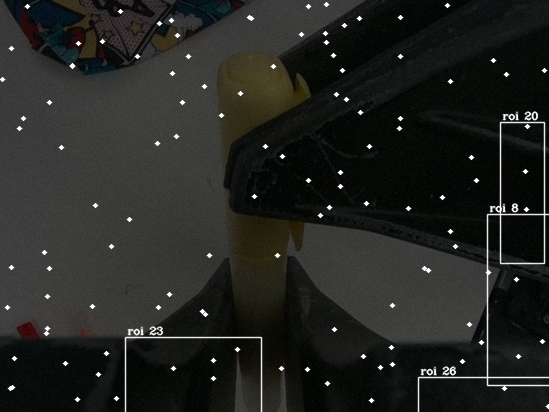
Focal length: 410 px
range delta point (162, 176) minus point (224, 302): 13.1 inches.
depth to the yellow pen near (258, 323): 4.3 inches.
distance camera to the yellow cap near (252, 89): 3.0 inches.
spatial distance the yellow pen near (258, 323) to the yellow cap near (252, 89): 2.5 inches.
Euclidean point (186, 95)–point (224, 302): 16.4 inches.
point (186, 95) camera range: 18.7 inches.
